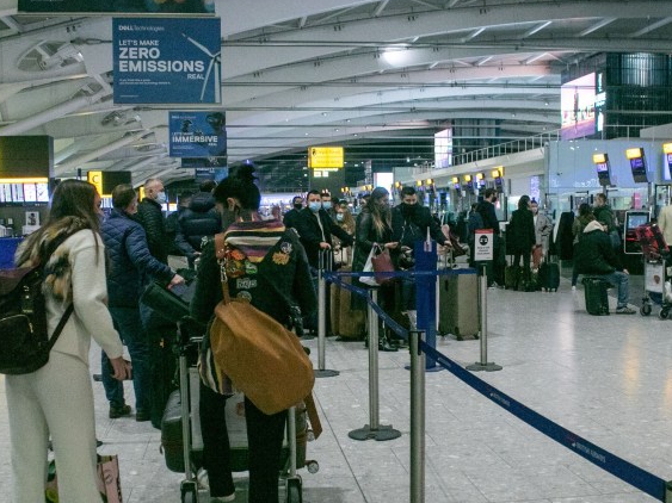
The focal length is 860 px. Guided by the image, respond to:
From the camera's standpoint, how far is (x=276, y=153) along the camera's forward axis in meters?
72.5

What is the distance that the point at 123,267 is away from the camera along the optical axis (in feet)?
20.6

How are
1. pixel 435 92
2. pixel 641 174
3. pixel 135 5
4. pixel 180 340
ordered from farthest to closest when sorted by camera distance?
pixel 435 92 > pixel 641 174 > pixel 135 5 > pixel 180 340

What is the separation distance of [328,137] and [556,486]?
57716mm

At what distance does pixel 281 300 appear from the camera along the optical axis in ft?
12.5

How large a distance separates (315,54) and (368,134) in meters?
36.7

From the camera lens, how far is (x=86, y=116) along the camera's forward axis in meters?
36.6

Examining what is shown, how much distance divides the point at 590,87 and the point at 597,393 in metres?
32.1

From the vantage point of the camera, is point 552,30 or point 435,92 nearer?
point 552,30

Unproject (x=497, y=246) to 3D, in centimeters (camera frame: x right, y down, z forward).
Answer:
(319, -11, 1690)

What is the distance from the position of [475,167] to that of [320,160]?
10081mm

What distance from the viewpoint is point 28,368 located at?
11.4ft

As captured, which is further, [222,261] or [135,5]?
[135,5]

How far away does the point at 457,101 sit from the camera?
4826 cm

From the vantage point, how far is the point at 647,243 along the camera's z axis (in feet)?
40.7

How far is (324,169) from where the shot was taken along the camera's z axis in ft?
138

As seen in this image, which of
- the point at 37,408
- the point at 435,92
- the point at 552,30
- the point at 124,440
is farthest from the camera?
the point at 435,92

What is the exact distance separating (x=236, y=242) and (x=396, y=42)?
79.8 ft

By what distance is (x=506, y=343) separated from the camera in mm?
9694

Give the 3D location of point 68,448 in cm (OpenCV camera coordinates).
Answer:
(-110, 82, 361)

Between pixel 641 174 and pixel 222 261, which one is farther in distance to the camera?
pixel 641 174

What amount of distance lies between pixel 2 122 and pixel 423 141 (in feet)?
166

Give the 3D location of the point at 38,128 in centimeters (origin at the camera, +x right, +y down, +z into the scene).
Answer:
(-1153, -480, 3446)
